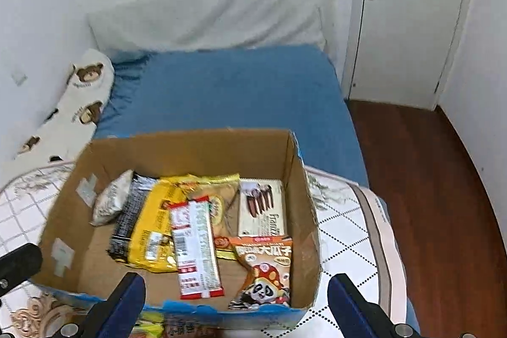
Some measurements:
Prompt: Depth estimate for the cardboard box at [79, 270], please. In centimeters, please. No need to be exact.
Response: 35 centimeters

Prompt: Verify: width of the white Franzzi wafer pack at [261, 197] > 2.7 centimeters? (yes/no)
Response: yes

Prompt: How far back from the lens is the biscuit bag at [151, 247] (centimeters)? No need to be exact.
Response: 34 centimeters

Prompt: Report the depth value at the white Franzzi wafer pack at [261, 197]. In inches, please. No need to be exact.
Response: 15 inches

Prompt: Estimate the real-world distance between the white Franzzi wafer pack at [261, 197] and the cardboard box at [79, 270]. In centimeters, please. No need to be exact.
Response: 31 centimeters

